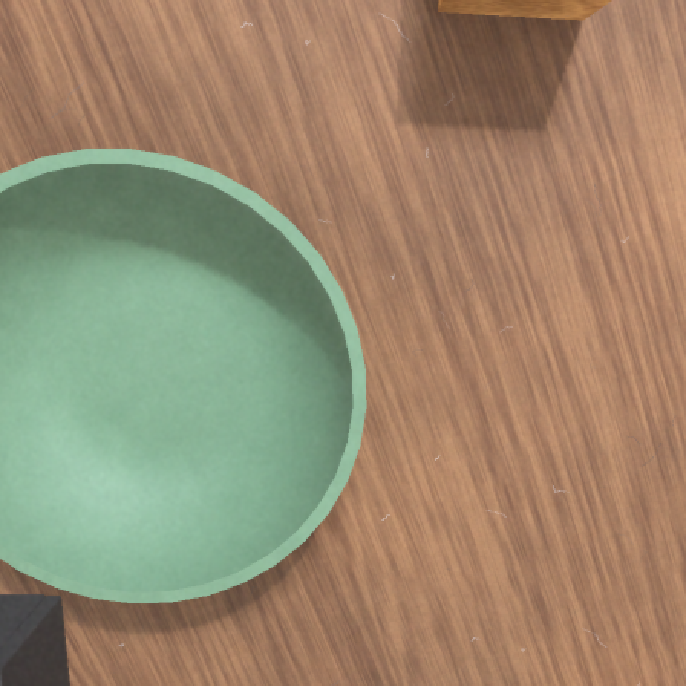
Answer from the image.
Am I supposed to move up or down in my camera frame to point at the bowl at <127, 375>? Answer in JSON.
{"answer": "up"}
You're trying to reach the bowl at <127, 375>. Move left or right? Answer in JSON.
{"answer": "left"}
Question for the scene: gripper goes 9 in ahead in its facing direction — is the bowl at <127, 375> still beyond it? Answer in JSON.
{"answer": false}
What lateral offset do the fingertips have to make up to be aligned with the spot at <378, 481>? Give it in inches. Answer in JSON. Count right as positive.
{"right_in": -0.3}
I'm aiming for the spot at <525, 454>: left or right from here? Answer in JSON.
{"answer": "right"}
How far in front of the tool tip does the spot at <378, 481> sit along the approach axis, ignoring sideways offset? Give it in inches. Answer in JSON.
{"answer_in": 3.9}
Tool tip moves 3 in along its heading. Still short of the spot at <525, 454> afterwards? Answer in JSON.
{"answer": true}
